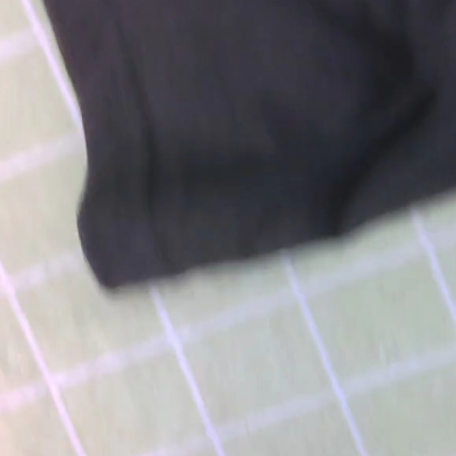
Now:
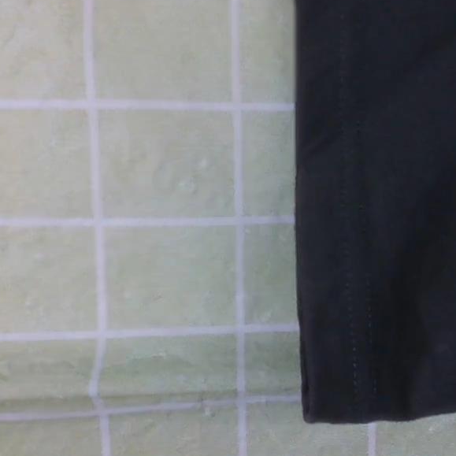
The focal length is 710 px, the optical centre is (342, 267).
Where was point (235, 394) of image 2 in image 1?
out of view
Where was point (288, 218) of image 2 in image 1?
out of view
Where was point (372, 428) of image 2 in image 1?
out of view
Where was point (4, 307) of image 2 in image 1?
out of view
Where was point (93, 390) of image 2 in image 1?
out of view
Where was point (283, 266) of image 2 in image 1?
out of view
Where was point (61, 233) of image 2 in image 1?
out of view
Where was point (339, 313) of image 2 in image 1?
out of view
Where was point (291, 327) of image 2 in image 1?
out of view
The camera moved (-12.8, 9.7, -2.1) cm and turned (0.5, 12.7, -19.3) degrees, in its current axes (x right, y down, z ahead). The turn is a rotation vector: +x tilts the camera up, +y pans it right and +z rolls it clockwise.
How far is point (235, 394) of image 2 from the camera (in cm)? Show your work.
In image 1: out of view, so can't triangulate
Depth by eye ≈ 26.1 cm
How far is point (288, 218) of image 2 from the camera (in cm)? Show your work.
In image 1: out of view, so can't triangulate
Depth by eye ≈ 25.9 cm
